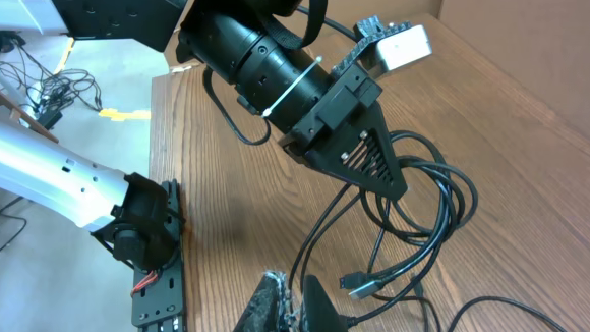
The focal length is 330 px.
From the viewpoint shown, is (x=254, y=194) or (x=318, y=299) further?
(x=254, y=194)

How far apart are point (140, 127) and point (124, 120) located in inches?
6.65

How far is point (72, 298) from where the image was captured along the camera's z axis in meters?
1.390

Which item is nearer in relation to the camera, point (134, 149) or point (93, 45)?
point (134, 149)

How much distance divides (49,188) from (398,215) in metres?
0.461

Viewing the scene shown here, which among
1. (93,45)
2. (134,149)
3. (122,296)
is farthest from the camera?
(93,45)

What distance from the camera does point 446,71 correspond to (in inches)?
30.27

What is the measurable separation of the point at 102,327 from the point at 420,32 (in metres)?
1.543

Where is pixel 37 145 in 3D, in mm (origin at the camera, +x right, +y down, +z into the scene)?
(-257, -21, 331)

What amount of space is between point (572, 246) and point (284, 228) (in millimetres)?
423

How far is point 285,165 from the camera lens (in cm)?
62.8

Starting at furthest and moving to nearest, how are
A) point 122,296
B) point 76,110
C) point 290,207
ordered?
point 76,110
point 122,296
point 290,207

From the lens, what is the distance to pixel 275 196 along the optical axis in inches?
22.92

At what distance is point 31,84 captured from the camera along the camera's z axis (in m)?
2.563

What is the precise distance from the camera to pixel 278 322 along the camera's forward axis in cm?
6.7

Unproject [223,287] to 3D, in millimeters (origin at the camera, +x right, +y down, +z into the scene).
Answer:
(-105, 178, 482)

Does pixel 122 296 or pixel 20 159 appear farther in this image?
pixel 122 296

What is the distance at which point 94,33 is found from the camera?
20.7cm

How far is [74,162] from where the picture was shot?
1.164 ft

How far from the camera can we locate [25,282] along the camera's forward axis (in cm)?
146.5

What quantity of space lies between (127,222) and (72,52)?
333.3 centimetres

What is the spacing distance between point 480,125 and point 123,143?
6.704 feet

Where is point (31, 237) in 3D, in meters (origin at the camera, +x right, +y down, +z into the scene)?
(-1.297, 0.353, 1.625)
